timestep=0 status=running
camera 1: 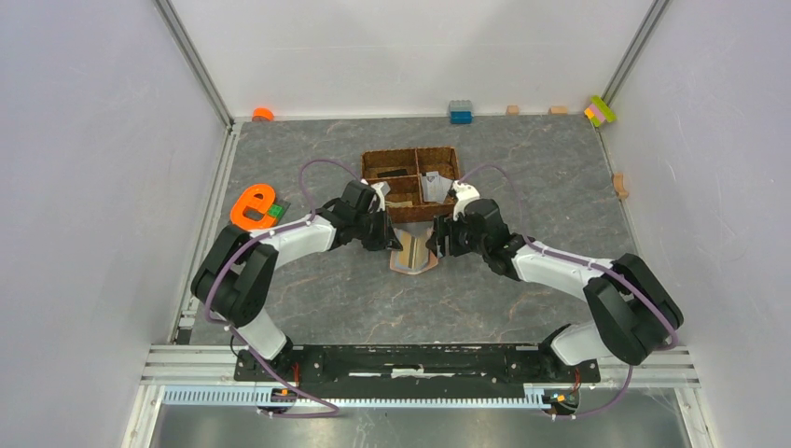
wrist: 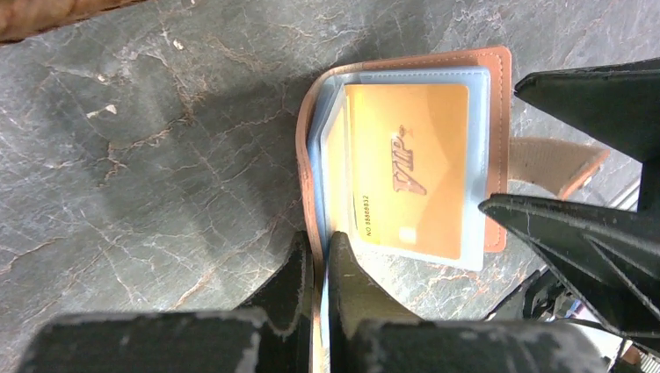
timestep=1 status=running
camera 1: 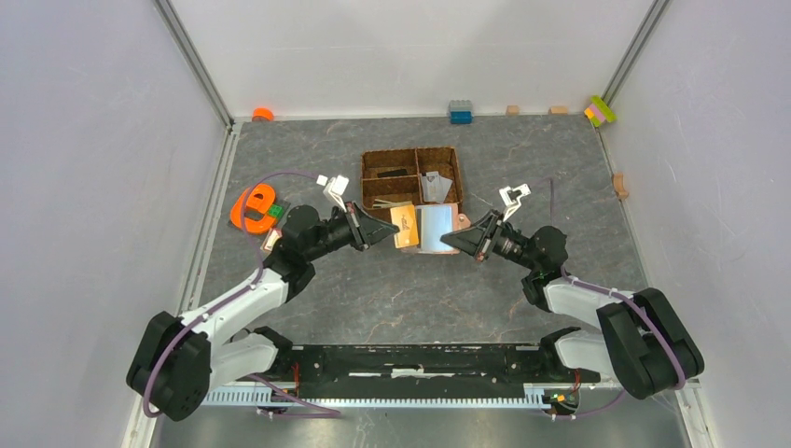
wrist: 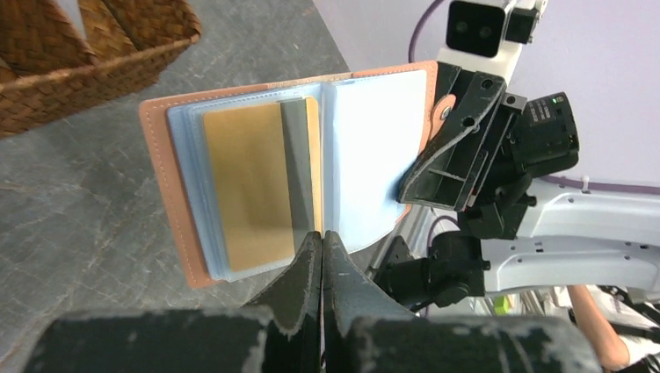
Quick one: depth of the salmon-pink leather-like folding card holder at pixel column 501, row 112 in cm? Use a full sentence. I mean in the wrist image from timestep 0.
The distance between the lens and the salmon-pink leather-like folding card holder at pixel column 501, row 112 is 14.4 cm.
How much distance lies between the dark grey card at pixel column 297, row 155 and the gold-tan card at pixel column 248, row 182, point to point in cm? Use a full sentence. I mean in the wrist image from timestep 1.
In the real scene, the dark grey card at pixel column 297, row 155 and the gold-tan card at pixel column 248, row 182 are separated by 2.7 cm, point to point.
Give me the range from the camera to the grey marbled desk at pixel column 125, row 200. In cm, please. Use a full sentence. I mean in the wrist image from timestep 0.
The camera sees the grey marbled desk at pixel column 125, row 200 at a depth of 13.8 cm.
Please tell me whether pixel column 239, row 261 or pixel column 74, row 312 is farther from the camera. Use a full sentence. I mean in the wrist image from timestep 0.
Depth comparison of pixel column 239, row 261 and pixel column 74, row 312: the farther is pixel column 239, row 261.
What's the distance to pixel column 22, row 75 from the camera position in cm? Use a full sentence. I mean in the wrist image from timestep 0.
Pixel column 22, row 75 appears at a camera distance of 11.0 cm.
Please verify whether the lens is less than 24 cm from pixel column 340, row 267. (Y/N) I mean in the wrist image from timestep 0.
Y
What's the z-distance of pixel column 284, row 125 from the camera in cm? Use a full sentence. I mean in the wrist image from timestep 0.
The camera depth at pixel column 284, row 125 is 16.6 cm.
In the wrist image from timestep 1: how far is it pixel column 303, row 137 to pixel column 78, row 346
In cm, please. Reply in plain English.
Straight-line distance, pixel column 303, row 137 to pixel column 78, row 346: 15.7 cm.
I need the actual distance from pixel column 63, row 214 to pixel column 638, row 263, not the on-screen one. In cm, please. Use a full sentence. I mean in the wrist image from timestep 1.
The distance separating pixel column 63, row 214 and pixel column 638, row 263 is roughly 54.4 cm.
